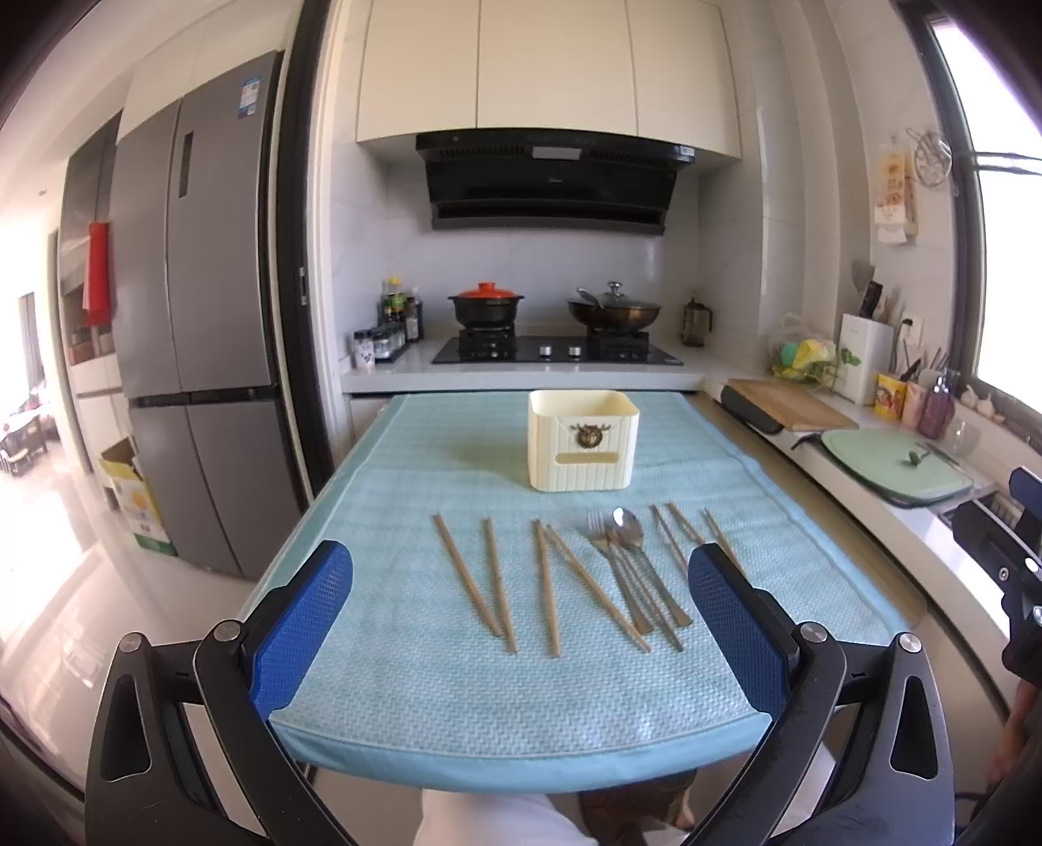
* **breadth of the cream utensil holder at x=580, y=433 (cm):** 16.1
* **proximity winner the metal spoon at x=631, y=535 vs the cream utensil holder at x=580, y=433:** metal spoon
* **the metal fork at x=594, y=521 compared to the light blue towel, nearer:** light blue towel
